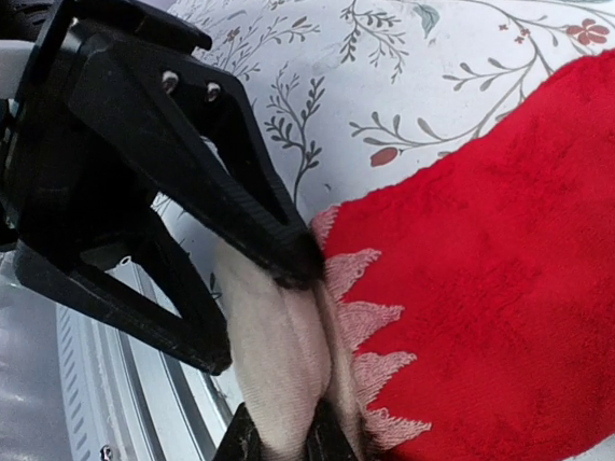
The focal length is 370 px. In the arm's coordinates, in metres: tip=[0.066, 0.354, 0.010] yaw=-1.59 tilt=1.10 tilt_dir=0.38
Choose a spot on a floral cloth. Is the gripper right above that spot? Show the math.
Floral cloth: at (372, 72)
Spot straight below the gripper: (284, 414)
Offset right in the image ≈ 0.042 m
Offset up in the image ≈ 0.125 m
Image right, in the arm's axes = (cos(yaw), sin(yaw)) = (cos(-1.59), sin(-1.59)) = (-0.019, -1.000)
Image up, in the arm's axes = (-sin(yaw), cos(yaw)) = (1.000, -0.019)
Move = offset right × image right + offset up × image up = 0.042 × (-0.019, -1.000) + 0.125 × (1.000, -0.019) = (0.124, -0.044) m
New position = tip + move = (0.066, 0.354) + (0.124, -0.044) = (0.190, 0.310) m
Distance to move = √(0.124² + (-0.044)²) = 0.132 m
Lined up (within 0.02 m)? 0.132 ≥ 0.02, so no
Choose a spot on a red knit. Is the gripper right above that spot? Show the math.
Red knit: at (499, 242)
Spot straight below the gripper: (284, 414)
Offset right in the image ≈ 0.064 m
Offset up in the image ≈ 0.032 m
Image right, in the arm's axes = (cos(yaw), sin(yaw)) = (cos(-1.59), sin(-1.59)) = (-0.019, -1.000)
Image up, in the arm's axes = (-sin(yaw), cos(yaw)) = (1.000, -0.019)
Move = offset right × image right + offset up × image up = 0.064 × (-0.019, -1.000) + 0.032 × (1.000, -0.019) = (0.031, -0.065) m
New position = tip + move = (0.066, 0.354) + (0.031, -0.065) = (0.097, 0.289) m
Distance to move = √(0.031² + (-0.065)²) = 0.072 m
Lined up (within 0.02 m)? 0.072 ≥ 0.02, so no
